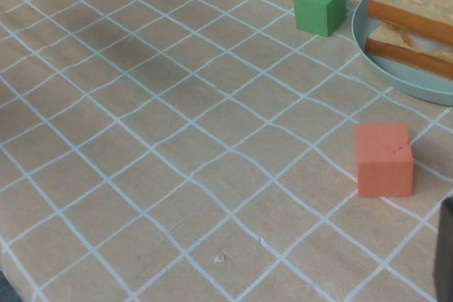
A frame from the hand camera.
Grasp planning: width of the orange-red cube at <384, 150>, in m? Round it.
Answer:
0.03 m
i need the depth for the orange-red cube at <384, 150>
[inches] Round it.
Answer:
15 in
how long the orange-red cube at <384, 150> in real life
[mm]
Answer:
48 mm
